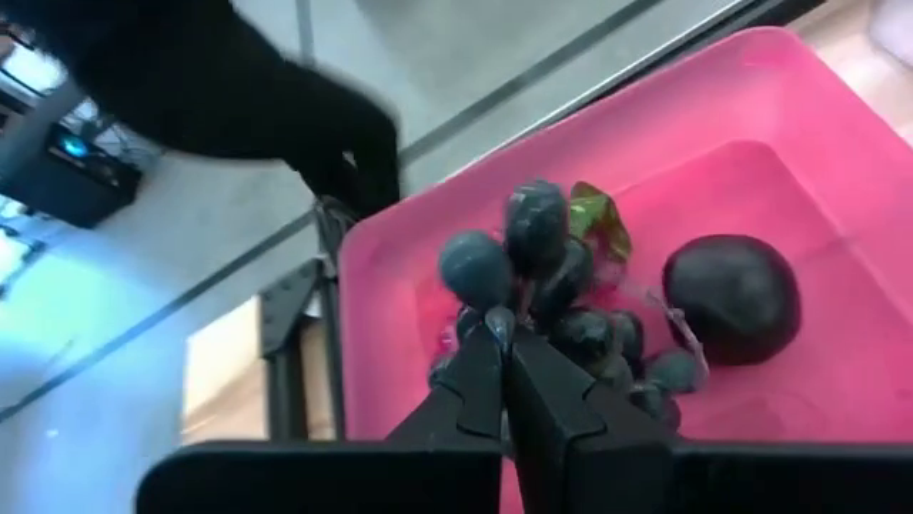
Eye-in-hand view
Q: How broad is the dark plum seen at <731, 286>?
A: It measures about 4.7 centimetres.
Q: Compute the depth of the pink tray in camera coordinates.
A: It's 26.1 centimetres away.
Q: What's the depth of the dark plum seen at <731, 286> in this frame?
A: The depth is 18.5 centimetres.
